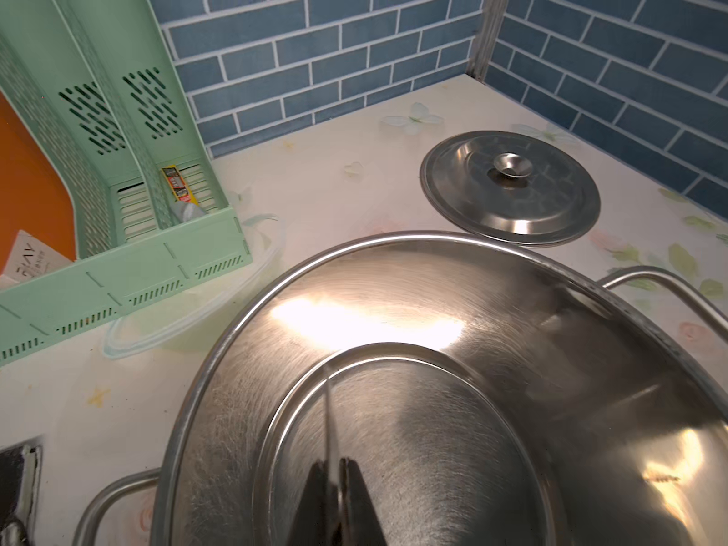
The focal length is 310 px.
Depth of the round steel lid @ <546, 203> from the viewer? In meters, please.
0.476 m.
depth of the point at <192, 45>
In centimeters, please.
44.0 cm.
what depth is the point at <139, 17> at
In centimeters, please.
37.2 cm.
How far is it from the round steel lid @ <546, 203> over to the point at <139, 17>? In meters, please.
0.586 m.
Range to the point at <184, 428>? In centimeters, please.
13.1 cm.
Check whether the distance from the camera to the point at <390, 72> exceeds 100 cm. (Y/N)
N.
